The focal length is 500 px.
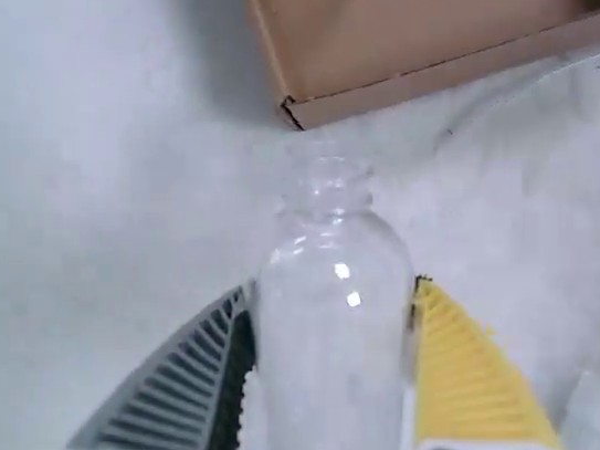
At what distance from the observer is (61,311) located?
0.217 m

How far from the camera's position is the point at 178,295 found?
0.213 meters

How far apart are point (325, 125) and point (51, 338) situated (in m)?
0.148

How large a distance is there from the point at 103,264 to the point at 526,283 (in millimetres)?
175

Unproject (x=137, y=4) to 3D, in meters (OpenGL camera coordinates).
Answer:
(-0.069, 0.094, -0.212)

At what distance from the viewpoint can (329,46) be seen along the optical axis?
0.203 meters

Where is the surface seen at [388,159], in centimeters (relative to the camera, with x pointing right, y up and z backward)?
(3.7, 2.7, -20.4)

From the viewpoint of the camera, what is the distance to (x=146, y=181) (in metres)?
0.213

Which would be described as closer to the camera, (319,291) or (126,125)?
(319,291)

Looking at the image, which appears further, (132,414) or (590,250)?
(590,250)

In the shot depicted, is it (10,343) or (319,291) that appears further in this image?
(10,343)

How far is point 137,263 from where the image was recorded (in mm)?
214

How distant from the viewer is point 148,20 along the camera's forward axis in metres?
0.212

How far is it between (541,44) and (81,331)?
0.213 meters

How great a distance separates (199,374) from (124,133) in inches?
5.76

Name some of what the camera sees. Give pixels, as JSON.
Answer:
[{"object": "clear bottle", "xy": [332, 312]}]

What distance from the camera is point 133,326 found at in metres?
0.215

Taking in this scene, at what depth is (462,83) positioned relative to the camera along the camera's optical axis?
0.198m
